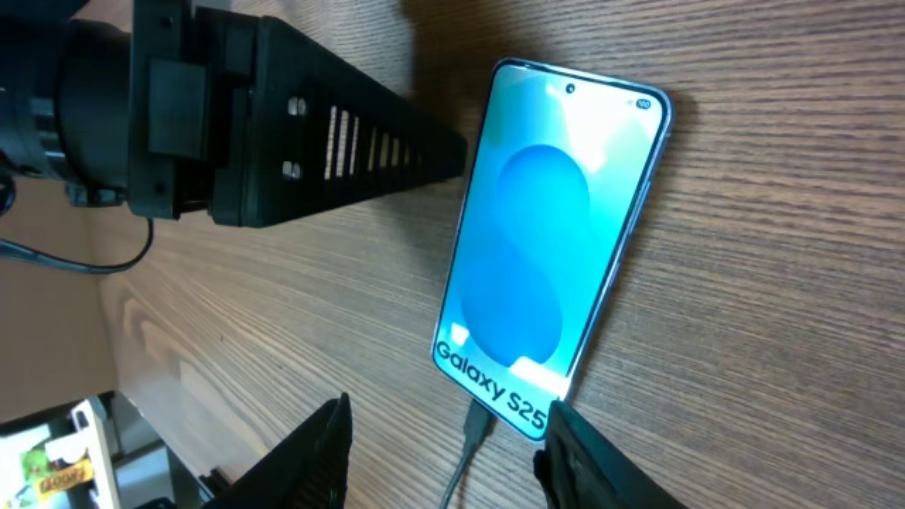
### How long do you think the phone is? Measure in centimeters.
14.5 centimetres

